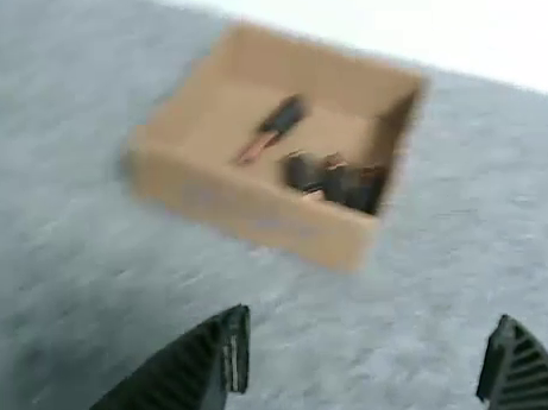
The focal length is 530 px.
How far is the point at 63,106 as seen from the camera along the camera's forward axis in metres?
0.409

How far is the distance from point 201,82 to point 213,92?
1.28 inches

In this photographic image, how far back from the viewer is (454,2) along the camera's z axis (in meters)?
0.439

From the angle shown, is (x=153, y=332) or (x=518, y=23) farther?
(x=518, y=23)

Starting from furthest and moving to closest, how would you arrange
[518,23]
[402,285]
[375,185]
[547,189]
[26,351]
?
1. [518,23]
2. [547,189]
3. [375,185]
4. [402,285]
5. [26,351]

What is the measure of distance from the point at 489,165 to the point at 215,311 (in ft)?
0.777

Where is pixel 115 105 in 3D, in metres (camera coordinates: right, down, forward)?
(-0.120, -0.076, 0.415)

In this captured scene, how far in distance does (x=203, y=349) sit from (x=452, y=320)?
0.239 m

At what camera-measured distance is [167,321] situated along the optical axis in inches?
11.75

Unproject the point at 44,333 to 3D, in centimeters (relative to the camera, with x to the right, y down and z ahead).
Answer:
(-12.2, 6.8, 28.9)

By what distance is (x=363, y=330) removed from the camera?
11.90 inches

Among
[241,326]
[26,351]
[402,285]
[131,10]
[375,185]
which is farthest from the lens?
[131,10]

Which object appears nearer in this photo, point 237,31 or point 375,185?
point 375,185

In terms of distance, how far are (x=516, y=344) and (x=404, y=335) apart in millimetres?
203

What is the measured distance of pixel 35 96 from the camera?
41.4cm

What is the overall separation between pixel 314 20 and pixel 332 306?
0.937 ft

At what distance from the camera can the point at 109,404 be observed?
90mm

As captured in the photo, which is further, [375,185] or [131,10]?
[131,10]

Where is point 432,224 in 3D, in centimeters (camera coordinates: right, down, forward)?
(10.7, 1.3, 35.9)

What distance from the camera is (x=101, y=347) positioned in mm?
285

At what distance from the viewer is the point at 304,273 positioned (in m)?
0.326

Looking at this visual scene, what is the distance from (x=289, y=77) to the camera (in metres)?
0.425

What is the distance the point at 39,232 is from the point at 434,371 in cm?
24.6
